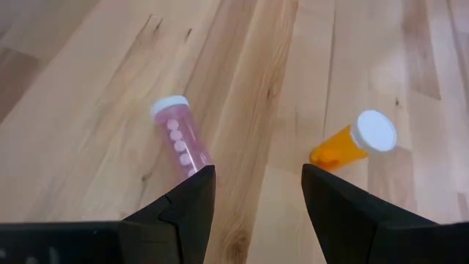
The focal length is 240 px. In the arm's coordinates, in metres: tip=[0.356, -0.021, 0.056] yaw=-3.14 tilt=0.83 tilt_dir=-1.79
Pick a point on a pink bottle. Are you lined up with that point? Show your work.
Pink bottle: at (171, 114)
Where the gripper would land, going straight down: (230, 200)
Gap right in the picture ~ -0.046 m
Gap up in the picture ~ 0.054 m
Picture right, in the arm's axes = (cos(yaw), sin(yaw)) = (cos(-3.14), sin(-3.14)) = (-1.000, -0.002)
Picture up, in the arm's axes = (-sin(yaw), cos(yaw)) = (0.002, -1.000)
Move = gap right * picture right + gap up * picture up = -0.046 * (-1.000, -0.002) + 0.054 * (0.002, -1.000) = (0.046, -0.054) m
Goal = tip + move = (0.356, -0.021) + (0.046, -0.054) = (0.402, -0.075) m
Distance to move = sqrt(0.046**2 + (-0.054)**2) = 0.071 m
Lined up (within 0.02 m)? 0.071 >= 0.02, so no
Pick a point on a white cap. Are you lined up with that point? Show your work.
White cap: at (374, 133)
Where the gripper would land, going straight down: (230, 200)
Gap right in the picture ~ 0.070 m
Gap up in the picture ~ 0.029 m
Picture right, in the arm's axes = (cos(yaw), sin(yaw)) = (cos(-3.14), sin(-3.14)) = (-1.000, -0.002)
Picture up, in the arm's axes = (-sin(yaw), cos(yaw)) = (0.002, -1.000)
Move = gap right * picture right + gap up * picture up = 0.070 * (-1.000, -0.002) + 0.029 * (0.002, -1.000) = (-0.070, -0.029) m
Goal = tip + move = (0.356, -0.021) + (-0.070, -0.029) = (0.286, -0.050) m
Distance to move = sqrt((-0.070)**2 + (-0.029)**2) = 0.076 m
Lined up (within 0.02 m)? 0.076 >= 0.02, so no
